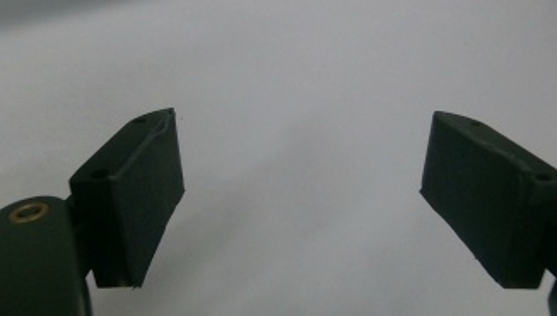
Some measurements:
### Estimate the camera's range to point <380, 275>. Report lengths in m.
approx. 0.148 m

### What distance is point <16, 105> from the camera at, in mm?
approx. 140 mm

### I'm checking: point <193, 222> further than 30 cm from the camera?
no

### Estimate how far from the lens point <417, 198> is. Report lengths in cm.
approx. 16.9 cm

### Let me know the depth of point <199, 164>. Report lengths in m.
approx. 0.149 m

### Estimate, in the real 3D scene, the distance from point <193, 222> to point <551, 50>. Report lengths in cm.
approx. 26.8 cm

